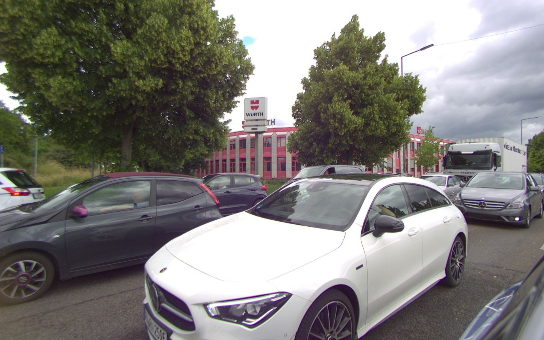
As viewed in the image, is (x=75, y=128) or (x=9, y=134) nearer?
(x=75, y=128)

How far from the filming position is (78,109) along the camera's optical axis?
986cm

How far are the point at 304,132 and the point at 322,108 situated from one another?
7.13 ft

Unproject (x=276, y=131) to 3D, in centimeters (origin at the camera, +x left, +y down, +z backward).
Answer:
(-112, -495, -4069)

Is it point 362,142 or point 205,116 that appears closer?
point 205,116

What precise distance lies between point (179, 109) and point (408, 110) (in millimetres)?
13963

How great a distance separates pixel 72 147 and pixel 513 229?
1546 cm

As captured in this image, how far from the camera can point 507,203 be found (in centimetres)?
756

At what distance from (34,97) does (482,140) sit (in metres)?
23.2

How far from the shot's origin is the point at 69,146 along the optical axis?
11758mm

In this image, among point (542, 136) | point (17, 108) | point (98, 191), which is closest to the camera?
point (98, 191)

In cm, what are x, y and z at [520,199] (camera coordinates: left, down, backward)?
(-680, 86, -760)

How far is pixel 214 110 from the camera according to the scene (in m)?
11.5

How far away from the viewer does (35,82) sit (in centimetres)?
872

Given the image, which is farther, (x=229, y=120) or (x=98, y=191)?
(x=229, y=120)

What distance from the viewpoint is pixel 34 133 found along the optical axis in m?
10.8

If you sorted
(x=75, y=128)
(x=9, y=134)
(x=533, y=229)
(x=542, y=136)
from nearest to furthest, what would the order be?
1. (x=533, y=229)
2. (x=75, y=128)
3. (x=9, y=134)
4. (x=542, y=136)

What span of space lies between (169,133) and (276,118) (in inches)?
1256

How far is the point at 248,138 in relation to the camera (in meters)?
42.2

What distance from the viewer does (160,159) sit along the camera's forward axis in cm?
1455

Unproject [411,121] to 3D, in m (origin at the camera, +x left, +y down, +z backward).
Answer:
(-10.89, -3.32, -21.44)

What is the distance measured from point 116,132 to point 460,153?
61.8 ft

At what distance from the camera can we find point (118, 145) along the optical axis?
41.2ft
